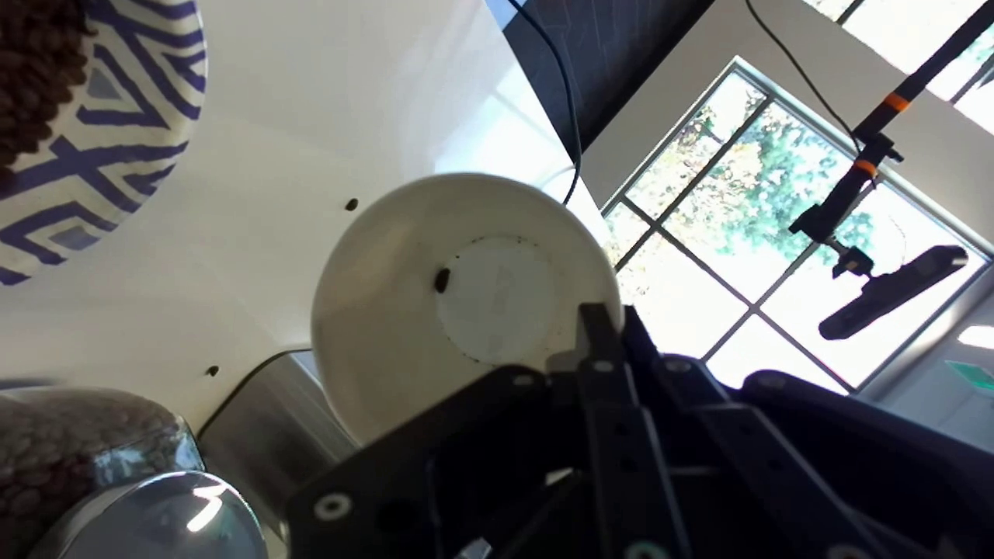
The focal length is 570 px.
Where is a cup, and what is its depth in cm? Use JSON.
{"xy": [389, 325], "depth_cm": 19.6}
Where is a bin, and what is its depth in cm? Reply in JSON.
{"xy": [267, 423], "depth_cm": 50.0}
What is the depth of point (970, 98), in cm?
327.6
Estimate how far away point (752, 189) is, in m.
3.708
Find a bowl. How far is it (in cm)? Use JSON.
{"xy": [147, 101], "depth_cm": 20.2}
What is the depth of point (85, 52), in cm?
19.5
